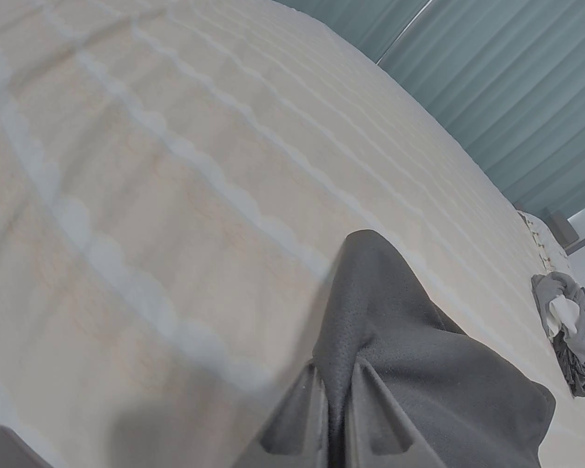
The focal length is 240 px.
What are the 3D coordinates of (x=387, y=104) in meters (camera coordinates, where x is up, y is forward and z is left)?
(0.317, 0.510, -0.220)

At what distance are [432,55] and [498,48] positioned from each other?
39.9 centimetres

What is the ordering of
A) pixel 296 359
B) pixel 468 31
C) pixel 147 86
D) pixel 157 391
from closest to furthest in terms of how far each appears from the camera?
pixel 157 391, pixel 296 359, pixel 147 86, pixel 468 31

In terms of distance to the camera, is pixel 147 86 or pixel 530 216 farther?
pixel 530 216

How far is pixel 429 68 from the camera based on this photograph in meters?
1.109

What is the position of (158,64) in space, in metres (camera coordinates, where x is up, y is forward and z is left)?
(0.144, 0.173, 0.121)

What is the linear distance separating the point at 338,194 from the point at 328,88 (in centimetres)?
24.5

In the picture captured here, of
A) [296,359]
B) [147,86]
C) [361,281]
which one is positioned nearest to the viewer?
[296,359]

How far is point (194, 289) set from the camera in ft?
0.345

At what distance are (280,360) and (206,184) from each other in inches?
4.11

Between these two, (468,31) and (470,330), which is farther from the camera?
(468,31)

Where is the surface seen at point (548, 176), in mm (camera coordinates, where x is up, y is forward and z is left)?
(396, 1010, -1643)

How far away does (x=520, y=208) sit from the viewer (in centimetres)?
121.5

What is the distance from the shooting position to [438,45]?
3.310ft

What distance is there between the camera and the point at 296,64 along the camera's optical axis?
13.22 inches

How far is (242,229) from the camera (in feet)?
0.446

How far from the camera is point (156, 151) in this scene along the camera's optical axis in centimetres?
13.4

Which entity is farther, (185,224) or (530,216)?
(530,216)

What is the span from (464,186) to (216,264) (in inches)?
23.73

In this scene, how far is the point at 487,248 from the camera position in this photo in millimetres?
342

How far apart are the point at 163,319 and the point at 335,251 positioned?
0.360ft

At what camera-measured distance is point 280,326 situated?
11.5 cm

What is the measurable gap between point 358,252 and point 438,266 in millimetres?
129
